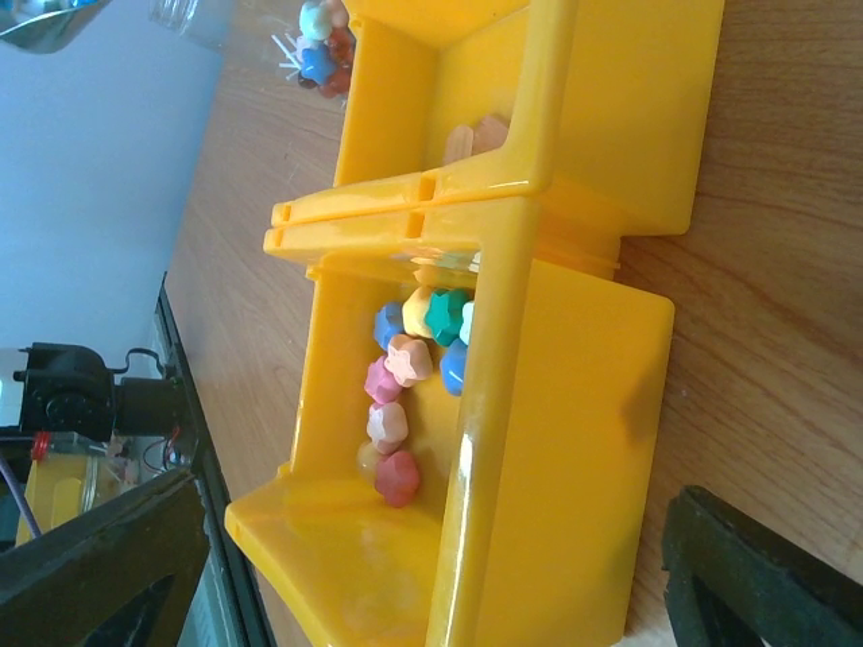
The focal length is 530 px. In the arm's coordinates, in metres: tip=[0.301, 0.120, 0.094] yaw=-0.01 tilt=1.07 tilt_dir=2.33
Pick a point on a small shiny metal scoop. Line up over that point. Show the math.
Small shiny metal scoop: pixel (34, 26)
Where the gripper would land: (479, 506)
Gap right in the image ≈ -0.260 m
Gap up in the image ≈ 0.242 m
Image right, in the arm's axes = (cos(yaw), sin(yaw)) = (cos(-0.01), sin(-0.01)) = (1.000, -0.010)
Image up, in the arm's axes = (-sin(yaw), cos(yaw)) = (0.010, 1.000)
Move = gap right × image right + gap up × image up = -0.260 × (1.000, -0.010) + 0.242 × (0.010, 1.000) = (-0.258, 0.245) m
Goal = tip + move = (0.301, 0.120) + (-0.258, 0.245) = (0.043, 0.365) m
Distance to move = √((-0.258)² + 0.245²) = 0.356 m
Lined up before the move (within 0.02 m)? 0.356 ≥ 0.02, so no
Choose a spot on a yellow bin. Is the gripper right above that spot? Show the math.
Yellow bin: pixel (514, 546)
Where the gripper would land: (479, 506)
Gap right in the image ≈ -0.010 m (as if seen from straight overhead; perspective puts the point's pixel right of the landing spot)
Gap up in the image ≈ -0.010 m
Image right, in the arm's axes = (cos(yaw), sin(yaw)) = (cos(-0.01), sin(-0.01)) = (1.000, -0.010)
Image up, in the arm's axes = (-sin(yaw), cos(yaw)) = (0.010, 1.000)
Move = gap right × image right + gap up × image up = -0.010 × (1.000, -0.010) + (-0.010) × (0.010, 1.000) = (-0.010, -0.010) m
Goal = tip + move = (0.301, 0.120) + (-0.010, -0.010) = (0.291, 0.110) m
Distance to move = √((-0.010)² + (-0.010)²) = 0.014 m
Lined up (within 0.02 m)? 0.014 < 0.02, so yes
